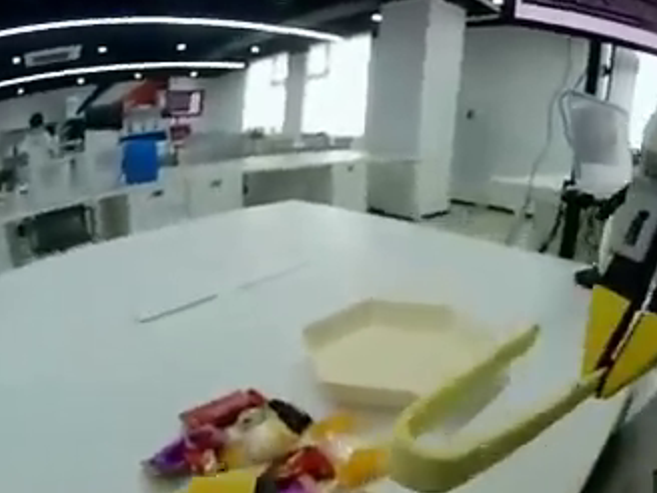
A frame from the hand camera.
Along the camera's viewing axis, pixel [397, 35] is 422 cm out.
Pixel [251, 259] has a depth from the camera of 84 cm.
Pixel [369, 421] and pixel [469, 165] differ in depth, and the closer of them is pixel [369, 421].
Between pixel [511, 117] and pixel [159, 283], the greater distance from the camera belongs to pixel [511, 117].
